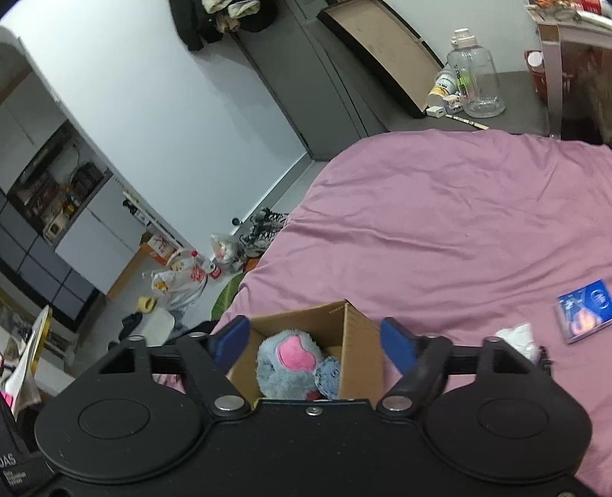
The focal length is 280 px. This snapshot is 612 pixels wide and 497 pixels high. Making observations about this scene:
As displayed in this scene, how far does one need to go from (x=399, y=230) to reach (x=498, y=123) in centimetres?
39.4

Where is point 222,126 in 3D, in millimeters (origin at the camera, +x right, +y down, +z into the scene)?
(-461, -632, 1288)

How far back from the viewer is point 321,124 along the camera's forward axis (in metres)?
1.44

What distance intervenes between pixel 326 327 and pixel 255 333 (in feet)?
0.32

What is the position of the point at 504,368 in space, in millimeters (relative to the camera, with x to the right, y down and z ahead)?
(60, 37, 70)

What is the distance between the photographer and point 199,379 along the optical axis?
0.06 m

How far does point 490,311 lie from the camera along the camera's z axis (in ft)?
0.87

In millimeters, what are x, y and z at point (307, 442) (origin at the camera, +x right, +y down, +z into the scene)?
(-1, 36, 46)

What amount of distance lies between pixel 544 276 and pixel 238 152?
1426mm

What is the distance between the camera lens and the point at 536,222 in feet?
0.99

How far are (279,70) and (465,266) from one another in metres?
1.38

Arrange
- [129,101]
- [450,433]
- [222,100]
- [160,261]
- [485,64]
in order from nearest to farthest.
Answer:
[450,433], [485,64], [129,101], [222,100], [160,261]

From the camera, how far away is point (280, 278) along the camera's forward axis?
48.7 centimetres

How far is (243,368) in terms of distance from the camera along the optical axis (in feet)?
1.04

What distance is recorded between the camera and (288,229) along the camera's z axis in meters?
0.57

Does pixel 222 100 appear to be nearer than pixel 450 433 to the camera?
No

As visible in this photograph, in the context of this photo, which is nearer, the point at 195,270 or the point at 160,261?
the point at 195,270

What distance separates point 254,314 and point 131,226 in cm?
214.5

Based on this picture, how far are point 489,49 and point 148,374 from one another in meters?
1.07

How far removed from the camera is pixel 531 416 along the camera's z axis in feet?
0.14

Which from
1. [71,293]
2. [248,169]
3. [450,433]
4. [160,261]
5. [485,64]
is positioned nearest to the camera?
[450,433]

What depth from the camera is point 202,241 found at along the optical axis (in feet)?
4.45

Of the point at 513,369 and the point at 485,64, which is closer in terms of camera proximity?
the point at 513,369
